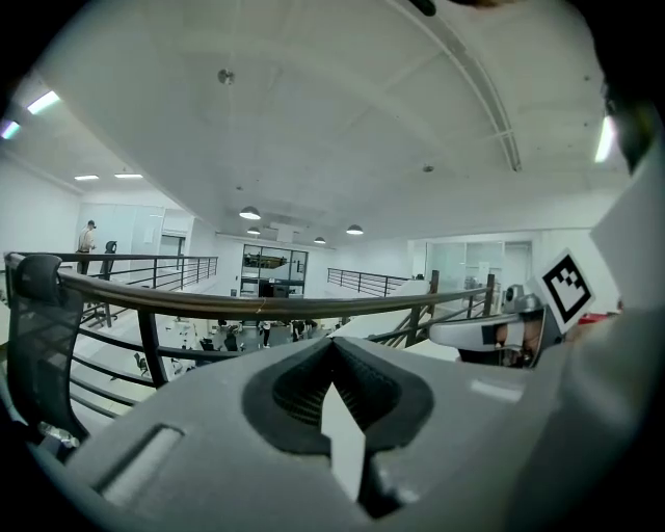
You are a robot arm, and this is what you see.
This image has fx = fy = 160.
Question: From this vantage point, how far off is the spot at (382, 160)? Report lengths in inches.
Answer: Looks like 122.4 in.

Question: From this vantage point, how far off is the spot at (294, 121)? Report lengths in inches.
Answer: Looks like 84.7 in.

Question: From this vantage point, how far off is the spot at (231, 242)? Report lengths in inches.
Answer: Looks like 242.8 in.

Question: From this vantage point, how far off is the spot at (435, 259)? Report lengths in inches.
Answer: Looks like 215.4 in.

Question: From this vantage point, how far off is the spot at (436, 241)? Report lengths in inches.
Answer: Looks like 210.0 in.

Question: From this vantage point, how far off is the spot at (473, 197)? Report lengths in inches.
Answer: Looks like 123.7 in.

